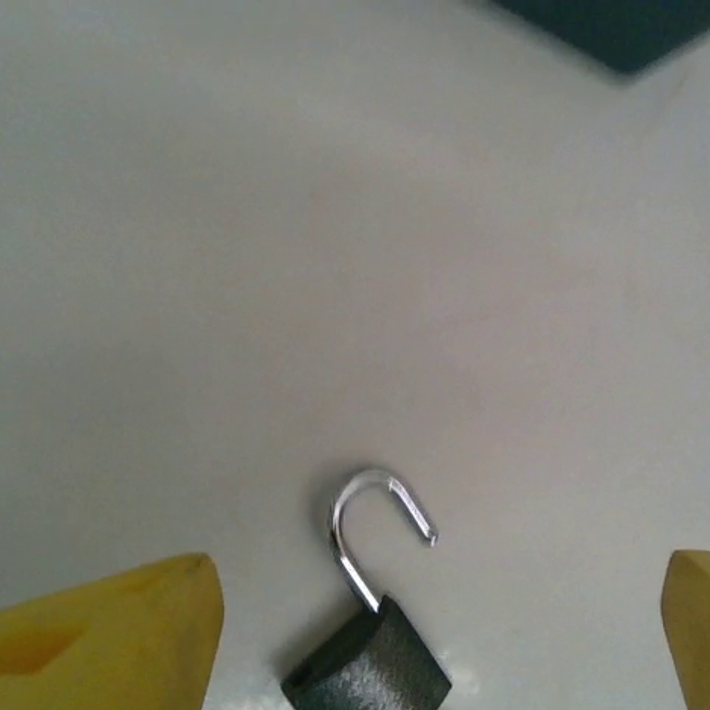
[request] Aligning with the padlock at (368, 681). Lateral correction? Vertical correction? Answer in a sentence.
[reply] Go 1.6 cm left and 5.4 cm down.
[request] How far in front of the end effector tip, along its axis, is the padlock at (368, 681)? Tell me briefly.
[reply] Approximately 2.2 cm.
